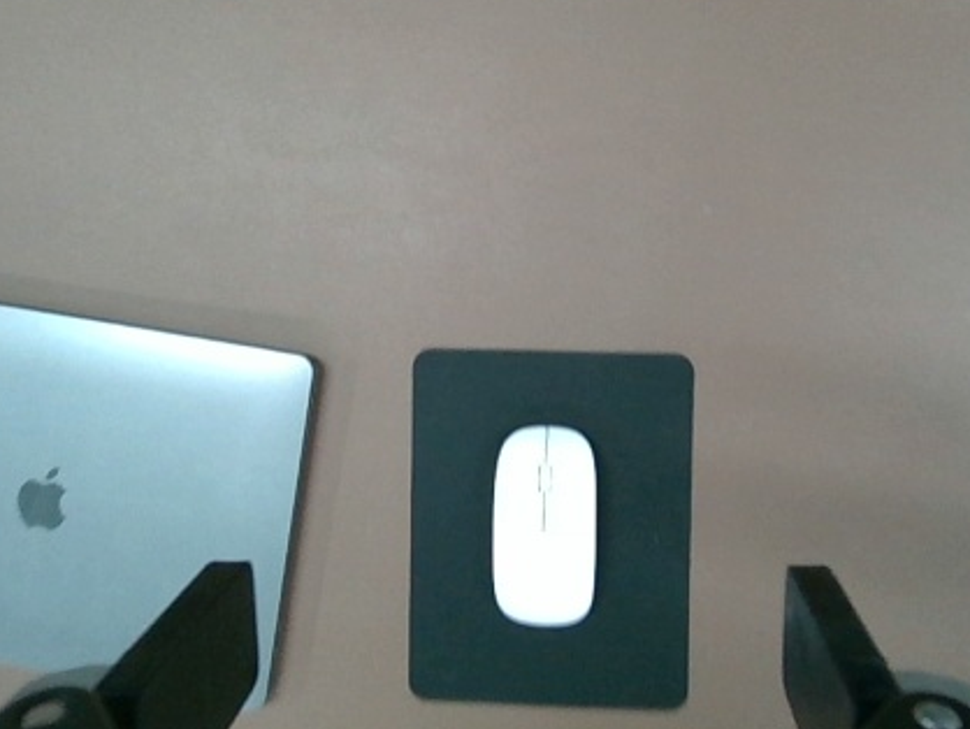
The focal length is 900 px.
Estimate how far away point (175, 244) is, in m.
0.537
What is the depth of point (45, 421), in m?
0.533
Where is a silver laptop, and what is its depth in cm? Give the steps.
Position in the image: (40, 472)
Edges: (18, 665), (75, 319)
Size in the image = √((75 − 18)² + (665 − 319)²) = 351 px
Real size ≈ 21.1 cm
Depth = focal length × real size / size in the image = 900 × 21.1 / 351 = 54.1 cm
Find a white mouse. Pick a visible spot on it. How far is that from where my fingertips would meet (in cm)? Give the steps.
Where the fingertips would meet: pixel (519, 612), depth ≈ 16.4 cm
White mouse: pixel (546, 516), depth ≈ 50.2 cm
Ahead = object depth − fingertip depth = 50.2 − 16.4 = 33.8 cm
Right of the fingertips ≈ -0.6 cm
Down from the fingertips ≈ 7.4 cm
Distance = √(ahead² + right² + down²) = √(33.8² + (-0.6)² + 7.4²) = 34.6 cm
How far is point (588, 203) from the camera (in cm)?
52.7
